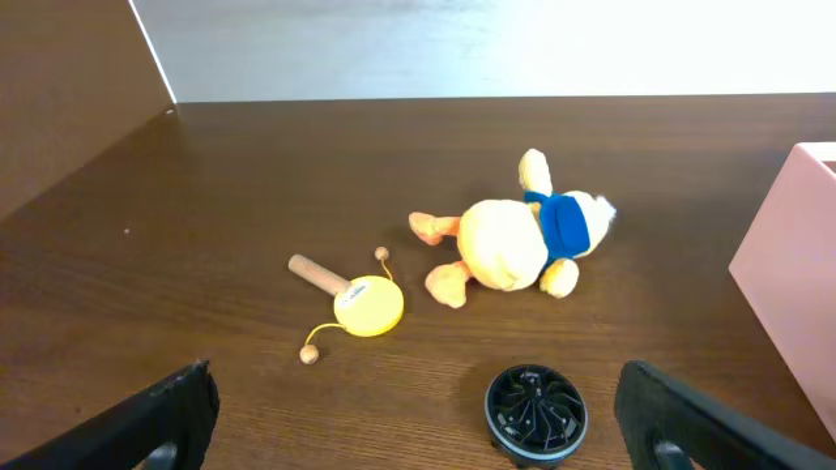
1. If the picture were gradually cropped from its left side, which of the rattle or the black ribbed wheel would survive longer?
the black ribbed wheel
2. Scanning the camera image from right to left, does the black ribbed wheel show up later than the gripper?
no
